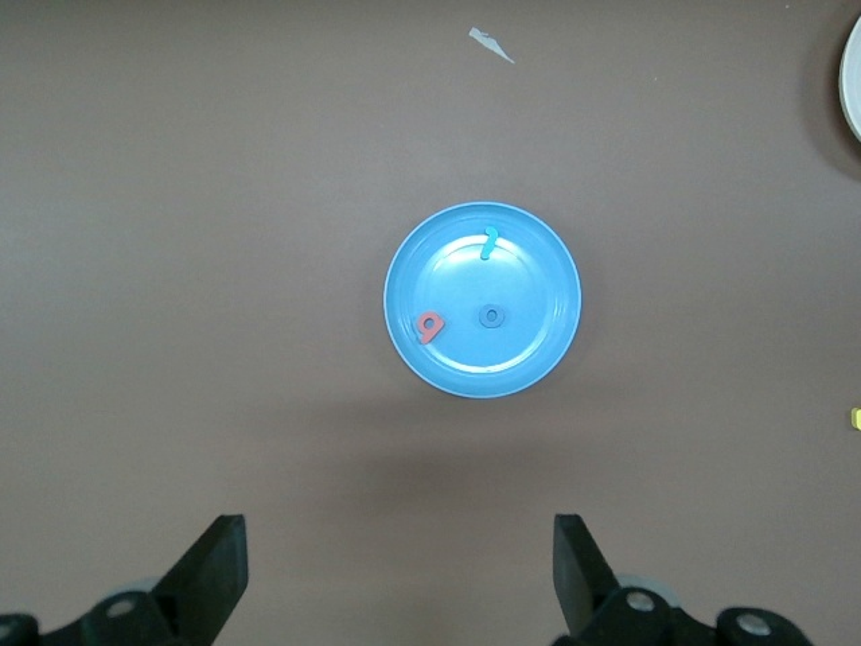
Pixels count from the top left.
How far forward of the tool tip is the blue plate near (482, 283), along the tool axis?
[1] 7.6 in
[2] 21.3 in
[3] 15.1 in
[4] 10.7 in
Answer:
3
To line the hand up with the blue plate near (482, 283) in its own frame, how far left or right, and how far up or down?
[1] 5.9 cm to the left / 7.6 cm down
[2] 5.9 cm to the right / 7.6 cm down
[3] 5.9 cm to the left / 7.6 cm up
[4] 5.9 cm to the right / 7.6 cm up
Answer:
4
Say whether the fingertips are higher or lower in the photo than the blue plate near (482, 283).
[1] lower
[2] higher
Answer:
1
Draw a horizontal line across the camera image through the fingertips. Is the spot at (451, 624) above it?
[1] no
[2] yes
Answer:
1
